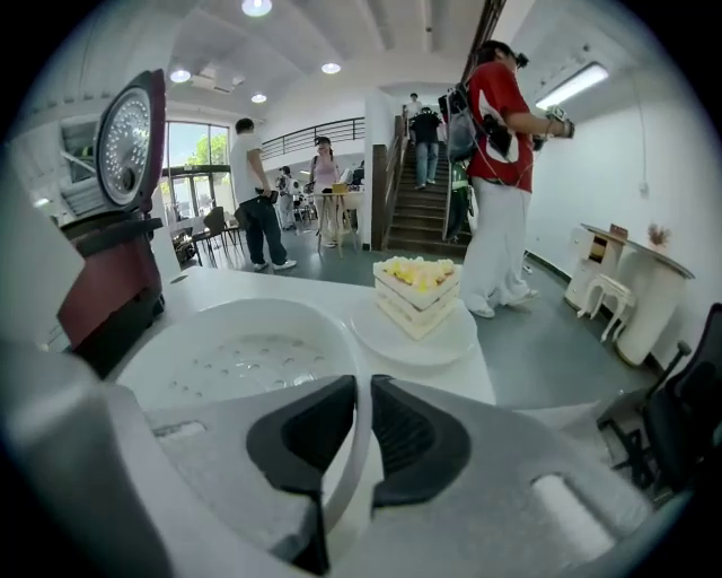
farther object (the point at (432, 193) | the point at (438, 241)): the point at (432, 193)
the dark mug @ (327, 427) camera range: not in this picture
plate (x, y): (442, 348)
